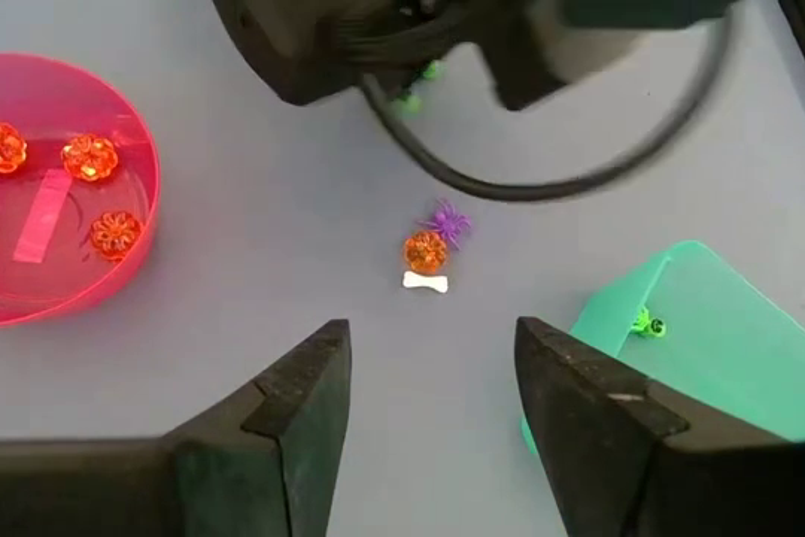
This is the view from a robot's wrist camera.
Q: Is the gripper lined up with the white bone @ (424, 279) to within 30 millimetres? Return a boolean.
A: false
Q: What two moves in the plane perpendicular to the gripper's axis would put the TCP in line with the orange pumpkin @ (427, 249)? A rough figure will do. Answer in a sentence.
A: To line the gripper up with the orange pumpkin @ (427, 249) in its own frame, it should move 12 millimetres to the right and 30 millimetres down.
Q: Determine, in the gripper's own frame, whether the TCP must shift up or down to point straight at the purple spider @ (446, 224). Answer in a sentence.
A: In gripper coordinates, pointing straight at the purple spider @ (446, 224) requires the gripper to move down.
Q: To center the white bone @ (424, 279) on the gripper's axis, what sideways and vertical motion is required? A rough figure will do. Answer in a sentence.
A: In the gripper's own frame, pointing the fingers straight at the white bone @ (424, 279) calls for a shift of 10 millimetres to the right and 44 millimetres down.
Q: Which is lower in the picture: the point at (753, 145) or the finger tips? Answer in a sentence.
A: The finger tips are lower in the picture.
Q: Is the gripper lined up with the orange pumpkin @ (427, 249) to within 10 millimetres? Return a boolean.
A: false
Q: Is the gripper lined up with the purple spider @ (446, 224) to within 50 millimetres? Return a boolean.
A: true
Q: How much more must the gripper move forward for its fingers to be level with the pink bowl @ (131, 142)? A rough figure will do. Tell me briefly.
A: Around 154 millimetres forward.
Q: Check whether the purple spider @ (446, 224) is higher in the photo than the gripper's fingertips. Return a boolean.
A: True.
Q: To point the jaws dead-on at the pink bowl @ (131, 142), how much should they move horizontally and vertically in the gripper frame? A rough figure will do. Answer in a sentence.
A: Correction is 139 millimetres to the left and 29 millimetres up.
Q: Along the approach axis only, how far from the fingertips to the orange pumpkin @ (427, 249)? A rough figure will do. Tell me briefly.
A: About 159 millimetres.
